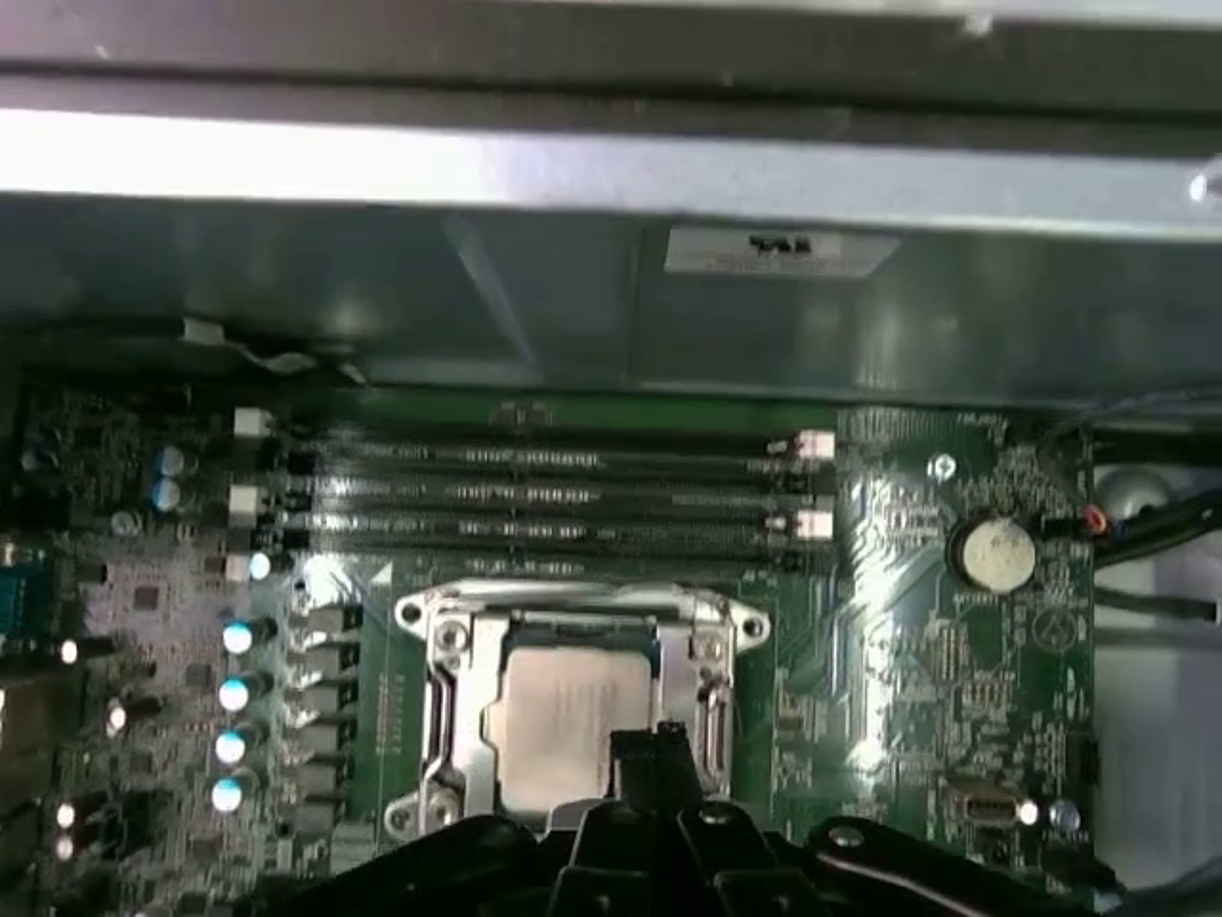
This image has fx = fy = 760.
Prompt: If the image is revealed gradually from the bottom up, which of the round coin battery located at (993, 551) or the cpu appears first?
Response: the cpu

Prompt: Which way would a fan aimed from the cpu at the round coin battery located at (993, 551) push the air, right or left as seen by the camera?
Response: right

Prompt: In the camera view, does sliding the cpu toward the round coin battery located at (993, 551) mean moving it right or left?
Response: right

